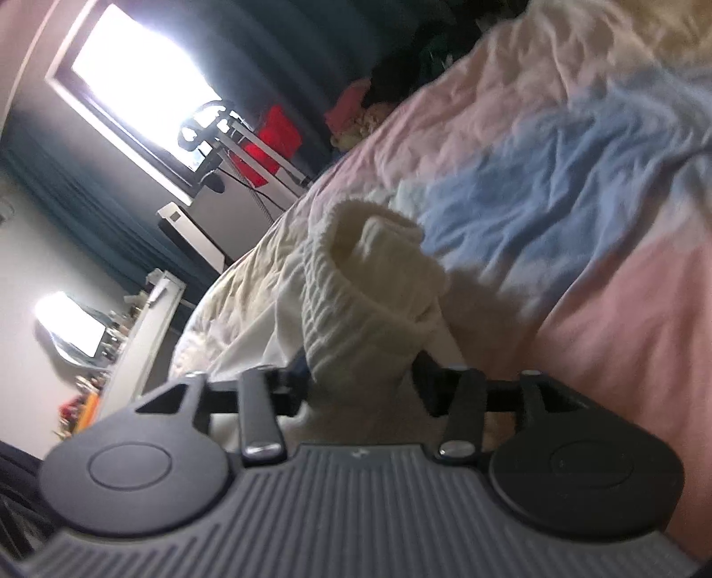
the spot at (x=643, y=193) z distance from camera: 178 mm
the spot at (x=552, y=188) z distance from camera: 258 mm
the spot at (x=379, y=555) z distance from camera: 34 mm
the spot at (x=511, y=33) z distance from camera: 436 mm
